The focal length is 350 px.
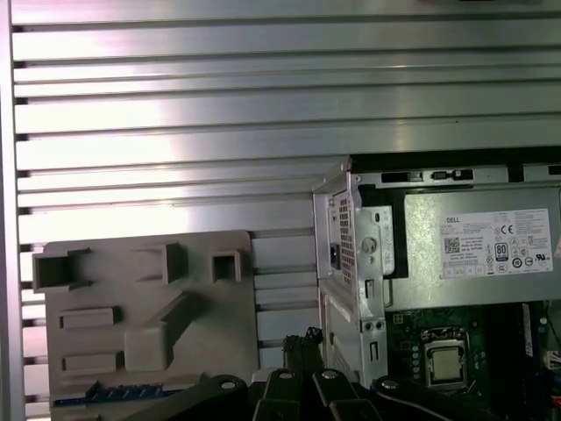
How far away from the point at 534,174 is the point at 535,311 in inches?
8.02

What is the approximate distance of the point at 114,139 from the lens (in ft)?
1.23

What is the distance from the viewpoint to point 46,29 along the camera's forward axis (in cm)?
37.7

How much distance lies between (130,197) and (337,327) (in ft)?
0.83

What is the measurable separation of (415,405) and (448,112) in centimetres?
37.6

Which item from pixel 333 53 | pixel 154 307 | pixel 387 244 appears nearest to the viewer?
pixel 387 244

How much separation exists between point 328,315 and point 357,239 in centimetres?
13.1

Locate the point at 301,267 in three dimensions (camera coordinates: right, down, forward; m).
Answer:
(0.025, 0.056, 0.379)

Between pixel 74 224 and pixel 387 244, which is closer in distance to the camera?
pixel 387 244

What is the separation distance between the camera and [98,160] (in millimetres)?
373

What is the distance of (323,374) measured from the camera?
113 mm

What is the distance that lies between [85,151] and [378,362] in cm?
35.3

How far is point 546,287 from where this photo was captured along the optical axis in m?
0.23

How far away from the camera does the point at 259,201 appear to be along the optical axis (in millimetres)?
379

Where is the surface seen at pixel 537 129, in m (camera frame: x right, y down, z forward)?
(0.299, -0.099, 0.397)

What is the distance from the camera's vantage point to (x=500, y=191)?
230mm

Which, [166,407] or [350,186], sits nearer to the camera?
[166,407]

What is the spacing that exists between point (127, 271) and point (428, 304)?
291 millimetres

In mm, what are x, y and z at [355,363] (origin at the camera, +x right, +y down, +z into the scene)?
(49, 96, 224)

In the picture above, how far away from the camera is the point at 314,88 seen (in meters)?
0.39

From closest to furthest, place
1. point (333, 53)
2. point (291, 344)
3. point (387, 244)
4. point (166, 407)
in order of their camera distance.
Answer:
point (166, 407), point (291, 344), point (387, 244), point (333, 53)

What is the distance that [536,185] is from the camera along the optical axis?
231 millimetres

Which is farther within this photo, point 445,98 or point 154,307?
point 445,98
